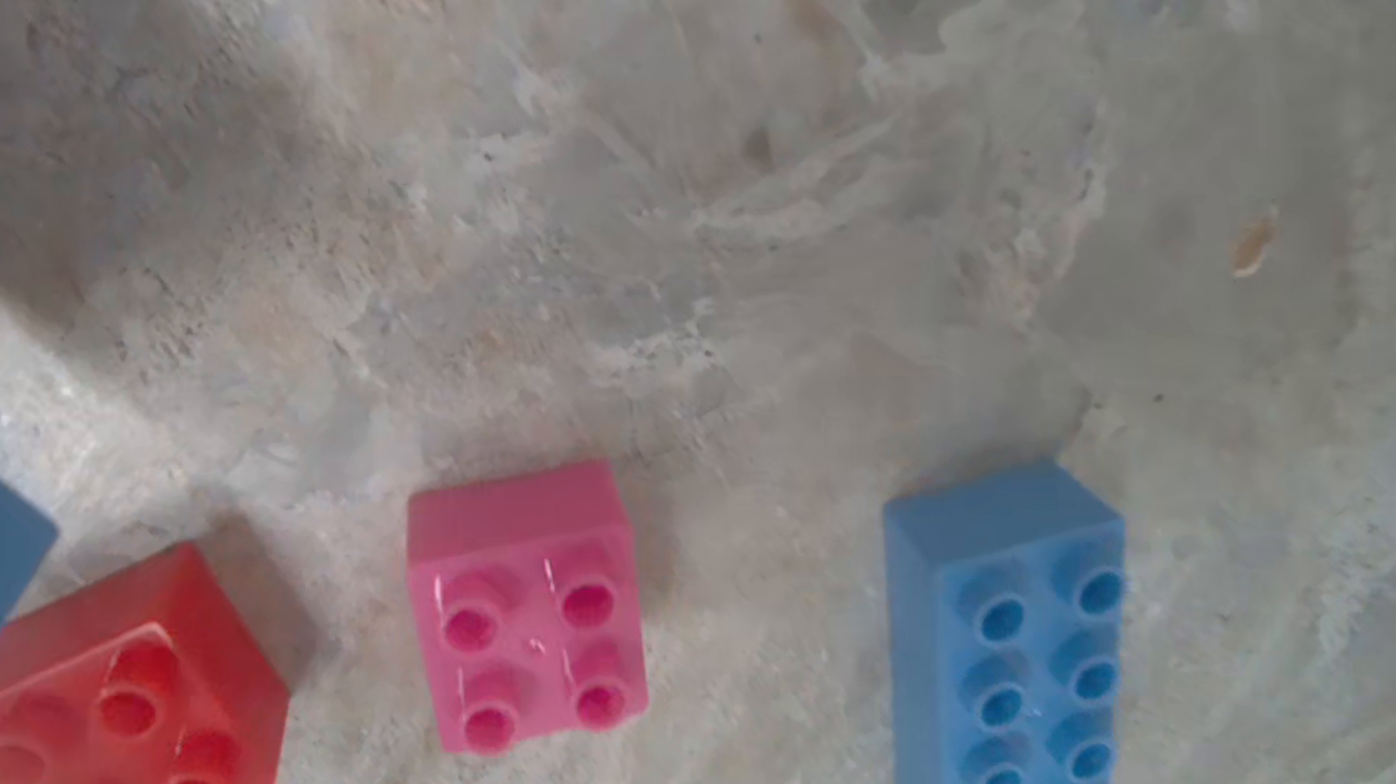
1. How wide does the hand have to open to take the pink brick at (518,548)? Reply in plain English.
The width of the pink brick at (518,548) is 31mm.
